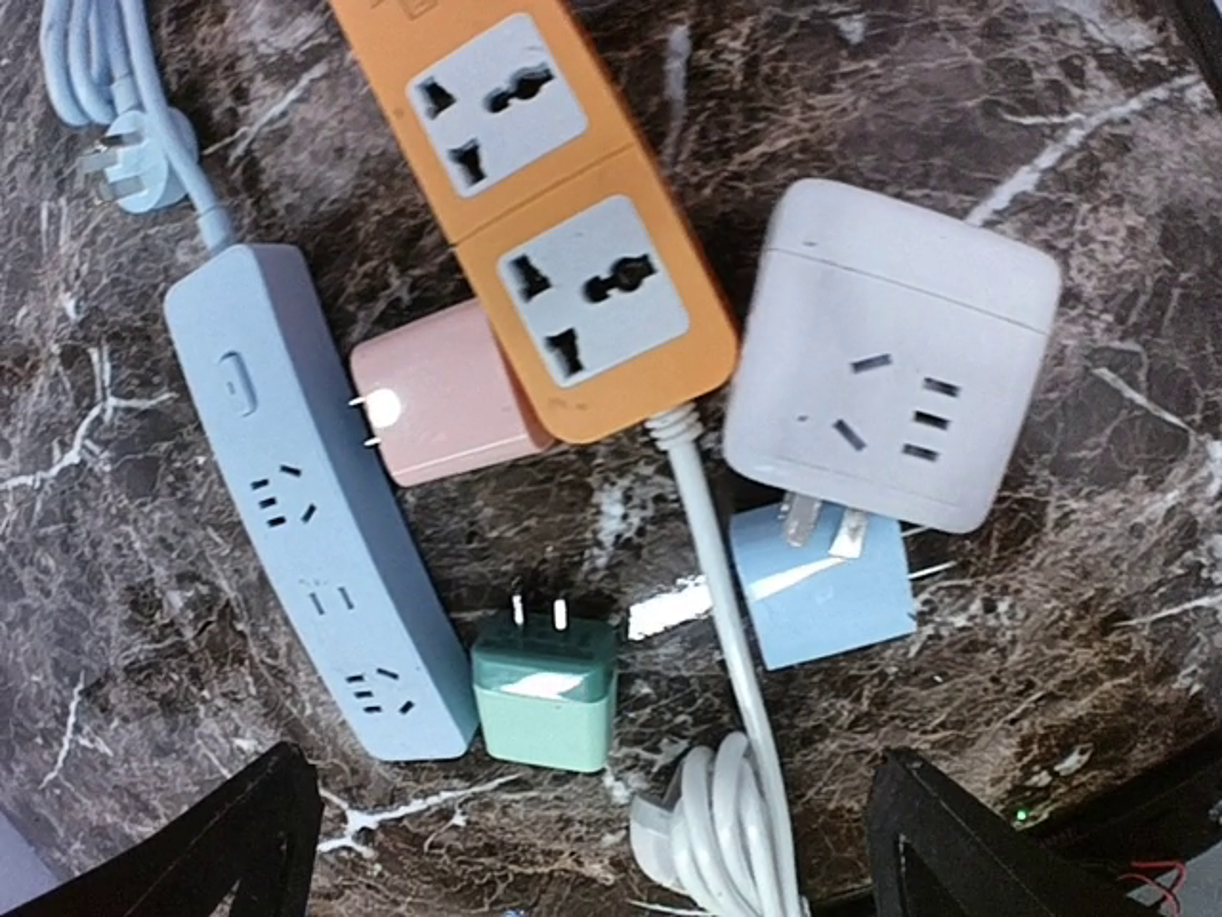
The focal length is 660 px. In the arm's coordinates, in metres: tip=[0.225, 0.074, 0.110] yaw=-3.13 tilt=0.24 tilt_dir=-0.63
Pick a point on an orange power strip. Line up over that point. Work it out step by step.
Orange power strip: at (575, 243)
Going straight down, the gripper lands at: (662, 537)
Gap right in the image ≈ -0.017 m
Gap up in the image ≈ 0.081 m
Image right, in the arm's axes = (cos(yaw), sin(yaw)) = (cos(-3.13), sin(-3.13)) = (-1.000, -0.012)
Image up, in the arm's axes = (-sin(yaw), cos(yaw)) = (0.012, -1.000)
Move = gap right × image right + gap up × image up = -0.017 × (-1.000, -0.012) + 0.081 × (0.012, -1.000) = (0.018, -0.081) m
Goal = tip + move = (0.225, 0.074) + (0.018, -0.081) = (0.243, -0.007) m
Distance to move = √(0.018² + (-0.081)²) = 0.083 m
Lined up to begin with (within 0.02 m)? 0.083 ≥ 0.02, so no
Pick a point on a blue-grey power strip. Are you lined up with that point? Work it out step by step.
Blue-grey power strip: at (270, 383)
Going straight down, the gripper lands at: (662, 537)
Gap right in the image ≈ -0.106 m
Gap up in the image ≈ 0.048 m
Image right, in the arm's axes = (cos(yaw), sin(yaw)) = (cos(-3.13), sin(-3.13)) = (-1.000, -0.012)
Image up, in the arm's axes = (-sin(yaw), cos(yaw)) = (0.012, -1.000)
Move = gap right × image right + gap up × image up = -0.106 × (-1.000, -0.012) + 0.048 × (0.012, -1.000) = (0.107, -0.047) m
Goal = tip + move = (0.225, 0.074) + (0.107, -0.047) = (0.332, 0.027) m
Distance to move = √(0.107² + (-0.047)²) = 0.117 m
Lined up (within 0.02 m)? 0.117 ≥ 0.02, so no
